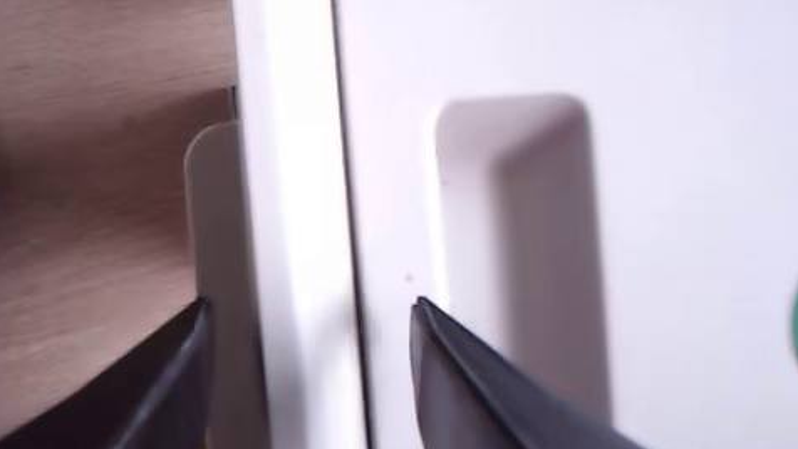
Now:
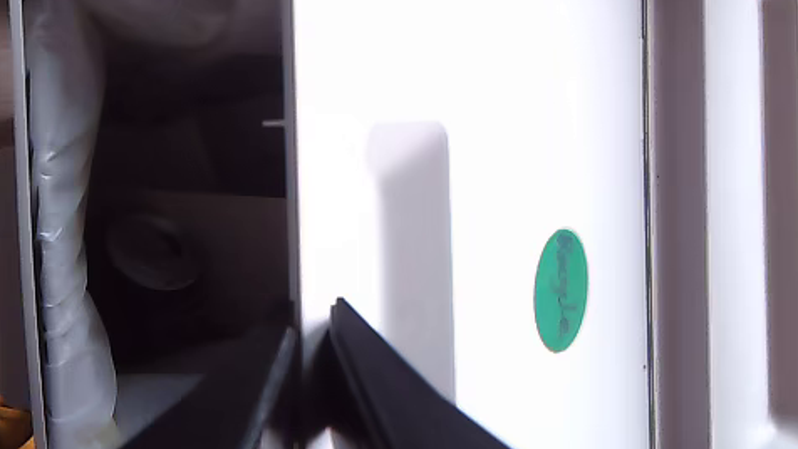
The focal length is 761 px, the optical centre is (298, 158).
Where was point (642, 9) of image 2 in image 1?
out of view
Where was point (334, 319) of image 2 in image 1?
on the gripper
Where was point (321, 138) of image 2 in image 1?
moved
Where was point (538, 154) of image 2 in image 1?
out of view
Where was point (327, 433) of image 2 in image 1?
moved
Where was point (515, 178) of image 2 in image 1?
out of view
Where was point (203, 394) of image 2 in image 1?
on the gripper
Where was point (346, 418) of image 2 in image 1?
on the gripper
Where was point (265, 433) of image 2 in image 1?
on the gripper
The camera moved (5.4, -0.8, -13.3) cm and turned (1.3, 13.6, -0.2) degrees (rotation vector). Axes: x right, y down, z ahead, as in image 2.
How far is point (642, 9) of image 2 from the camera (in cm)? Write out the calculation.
Same point in image 1: out of view, so can't triangulate
Depth by eye ≈ 24.6 cm
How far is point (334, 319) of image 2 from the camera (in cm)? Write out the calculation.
Same point in image 1: it moves with the camera, so can't triangulate
Depth by eye ≈ 12.0 cm
